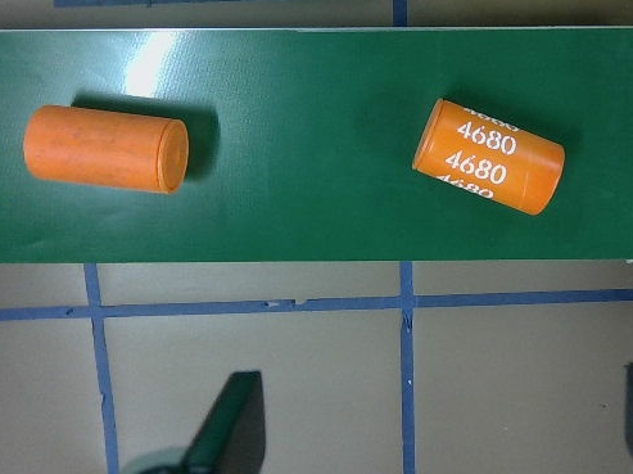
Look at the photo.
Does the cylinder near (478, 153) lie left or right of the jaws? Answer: right
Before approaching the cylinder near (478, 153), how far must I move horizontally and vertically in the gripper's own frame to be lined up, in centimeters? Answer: right 4, then up 4
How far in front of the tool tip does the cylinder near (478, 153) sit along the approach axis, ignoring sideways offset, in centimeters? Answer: 20
